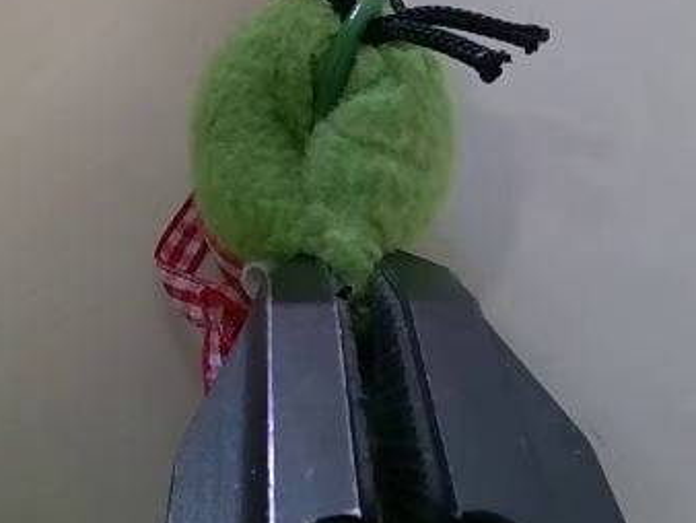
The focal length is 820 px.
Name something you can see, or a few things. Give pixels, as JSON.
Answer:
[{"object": "fuzzy green ring", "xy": [320, 155]}]

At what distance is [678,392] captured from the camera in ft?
0.351

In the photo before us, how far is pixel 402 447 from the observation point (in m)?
0.069

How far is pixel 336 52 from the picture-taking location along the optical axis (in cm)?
9.7

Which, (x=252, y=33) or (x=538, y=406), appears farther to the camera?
(x=252, y=33)

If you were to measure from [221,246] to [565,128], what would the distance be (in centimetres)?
5.3

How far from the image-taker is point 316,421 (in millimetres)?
65

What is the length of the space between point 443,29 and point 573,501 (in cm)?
5.6

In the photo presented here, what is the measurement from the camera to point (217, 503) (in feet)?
0.201

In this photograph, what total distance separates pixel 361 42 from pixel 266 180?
21 mm

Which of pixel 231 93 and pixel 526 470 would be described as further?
pixel 231 93

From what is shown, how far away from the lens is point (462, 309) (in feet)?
0.267

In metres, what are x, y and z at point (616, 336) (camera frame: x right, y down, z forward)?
(0.035, 0.010, 0.110)

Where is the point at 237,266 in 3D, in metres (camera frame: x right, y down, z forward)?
(-0.014, 0.001, 0.101)

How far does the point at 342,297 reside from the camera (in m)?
0.088

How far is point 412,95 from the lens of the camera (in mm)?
96
